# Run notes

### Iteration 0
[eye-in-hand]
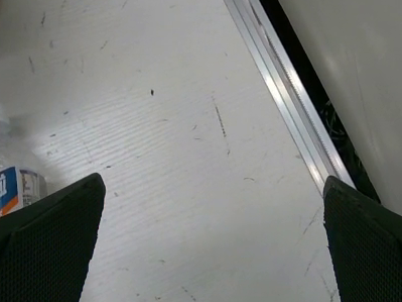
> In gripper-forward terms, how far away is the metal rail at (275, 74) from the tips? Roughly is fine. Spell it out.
eight inches

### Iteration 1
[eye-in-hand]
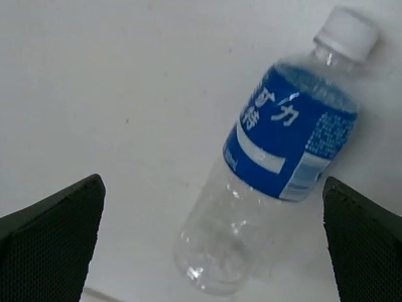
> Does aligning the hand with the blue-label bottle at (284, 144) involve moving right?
yes
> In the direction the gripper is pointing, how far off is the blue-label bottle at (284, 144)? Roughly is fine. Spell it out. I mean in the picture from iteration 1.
two inches
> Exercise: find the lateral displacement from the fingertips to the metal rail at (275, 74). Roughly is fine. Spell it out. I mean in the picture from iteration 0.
right: two inches
